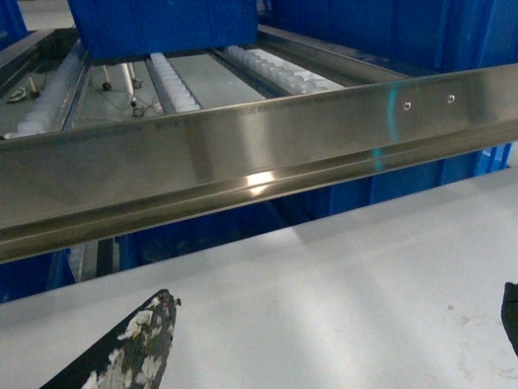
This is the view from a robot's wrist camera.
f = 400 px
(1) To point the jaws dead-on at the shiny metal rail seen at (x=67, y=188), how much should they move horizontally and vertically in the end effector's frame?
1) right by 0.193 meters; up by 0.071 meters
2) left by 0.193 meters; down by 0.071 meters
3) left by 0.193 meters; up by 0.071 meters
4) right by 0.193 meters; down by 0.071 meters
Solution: 2
